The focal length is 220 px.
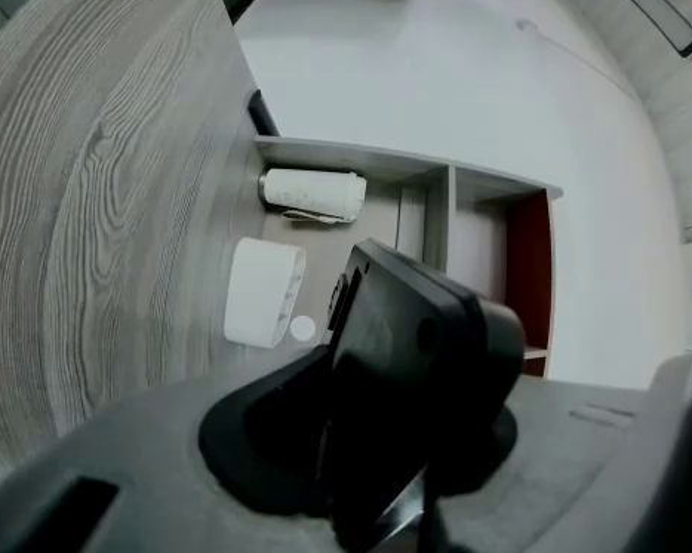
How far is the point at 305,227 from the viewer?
1.456 feet

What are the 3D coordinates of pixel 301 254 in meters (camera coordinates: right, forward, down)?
(-0.079, 0.391, -0.038)

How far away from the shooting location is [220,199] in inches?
10.70

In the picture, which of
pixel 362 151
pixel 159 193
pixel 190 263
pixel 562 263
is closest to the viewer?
pixel 159 193

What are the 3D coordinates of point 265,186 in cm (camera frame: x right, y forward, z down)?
(-14.7, 37.3, -16.1)

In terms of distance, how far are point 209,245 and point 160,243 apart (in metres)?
0.09

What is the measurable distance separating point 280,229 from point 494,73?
840mm

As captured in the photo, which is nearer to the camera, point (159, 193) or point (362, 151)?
point (159, 193)

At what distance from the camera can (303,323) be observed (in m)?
0.44

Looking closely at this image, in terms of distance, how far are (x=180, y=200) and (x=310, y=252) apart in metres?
0.27

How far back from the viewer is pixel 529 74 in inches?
18.35

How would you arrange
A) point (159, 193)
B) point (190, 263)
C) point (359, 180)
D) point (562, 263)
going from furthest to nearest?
point (562, 263), point (359, 180), point (190, 263), point (159, 193)

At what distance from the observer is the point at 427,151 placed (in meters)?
0.45

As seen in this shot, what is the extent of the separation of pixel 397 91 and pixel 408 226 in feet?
1.26

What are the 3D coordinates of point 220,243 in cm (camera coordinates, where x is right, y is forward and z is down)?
(-18.0, 29.6, -4.3)

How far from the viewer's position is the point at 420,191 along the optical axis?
1.407ft

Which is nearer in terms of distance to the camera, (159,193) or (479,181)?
(159,193)

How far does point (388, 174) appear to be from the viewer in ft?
1.24

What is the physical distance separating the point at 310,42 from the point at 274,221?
0.60 meters

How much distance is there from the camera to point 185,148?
0.18 metres

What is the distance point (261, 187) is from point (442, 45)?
76.7 centimetres

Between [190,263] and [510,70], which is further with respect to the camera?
[510,70]

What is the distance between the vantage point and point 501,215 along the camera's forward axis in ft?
1.45
